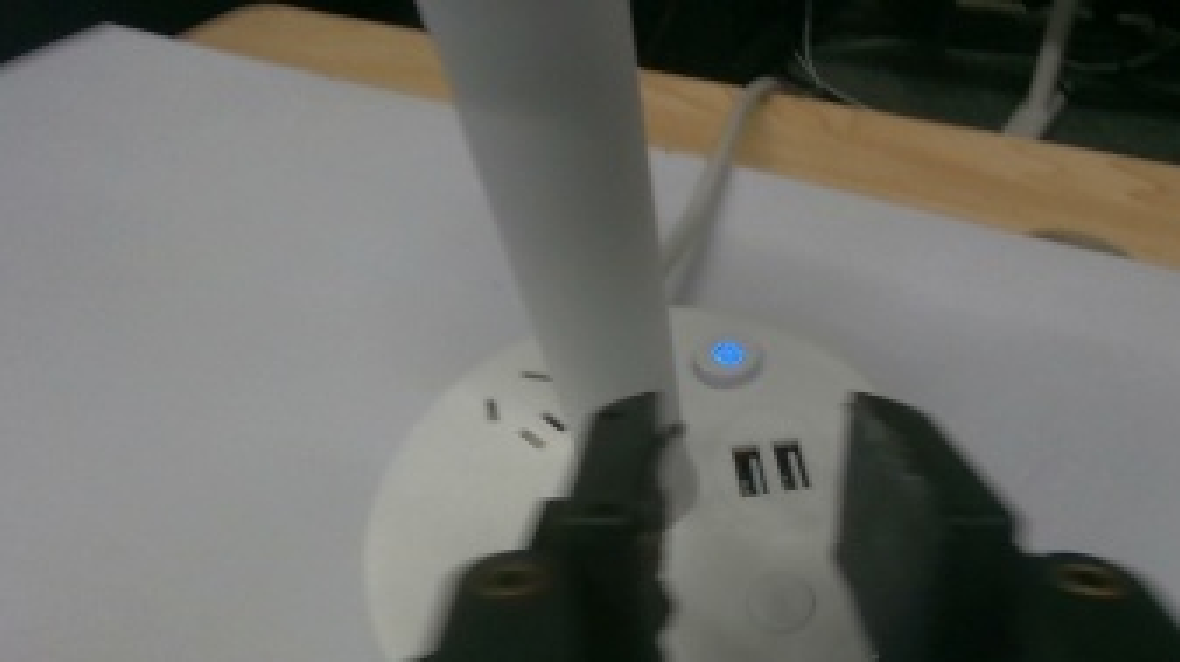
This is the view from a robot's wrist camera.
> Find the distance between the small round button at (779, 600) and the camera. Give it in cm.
13.6 centimetres.
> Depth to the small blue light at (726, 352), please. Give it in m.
0.175 metres.
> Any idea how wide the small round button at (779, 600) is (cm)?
1.2 centimetres.
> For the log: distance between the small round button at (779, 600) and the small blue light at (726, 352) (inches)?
2.4 inches.
